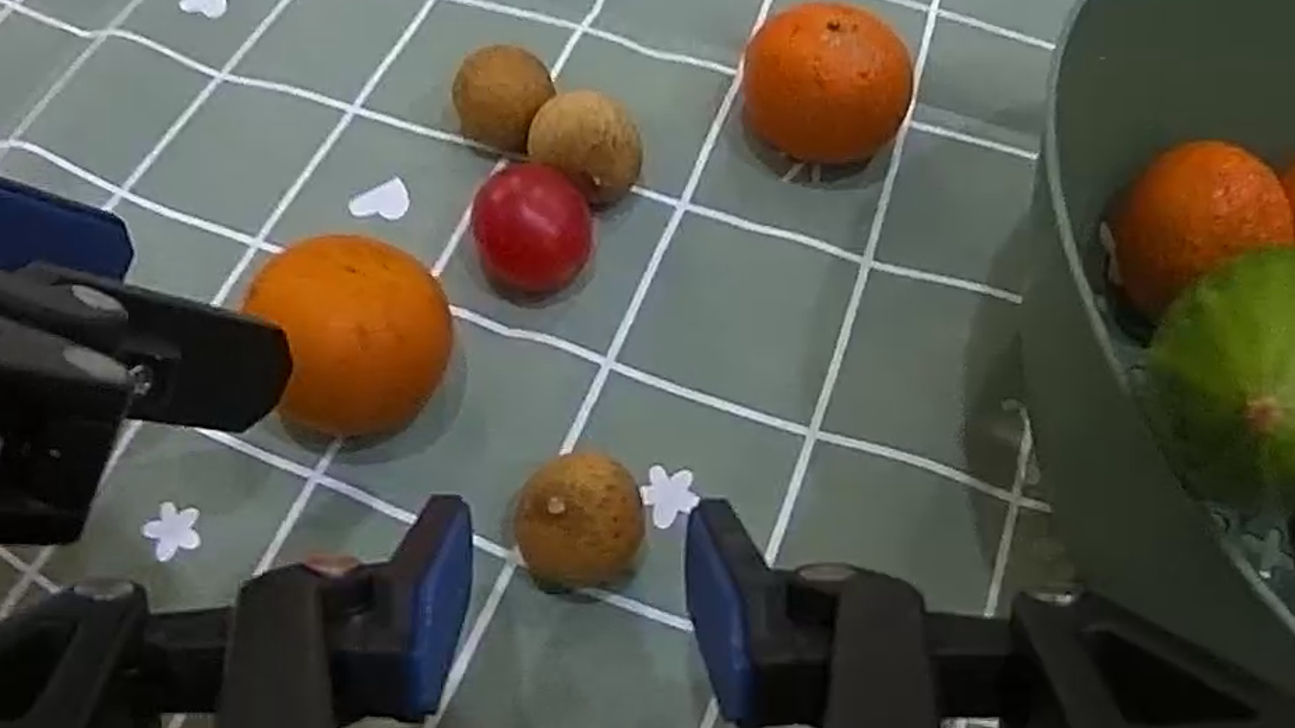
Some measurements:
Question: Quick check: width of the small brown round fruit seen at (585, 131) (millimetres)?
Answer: The real width of the small brown round fruit seen at (585, 131) is roughly 28 mm.

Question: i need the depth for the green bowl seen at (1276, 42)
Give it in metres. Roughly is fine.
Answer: The camera sees the green bowl seen at (1276, 42) at a depth of 0.21 m.

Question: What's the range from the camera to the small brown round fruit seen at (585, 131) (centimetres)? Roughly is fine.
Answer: The small brown round fruit seen at (585, 131) sits 25 cm from the camera.

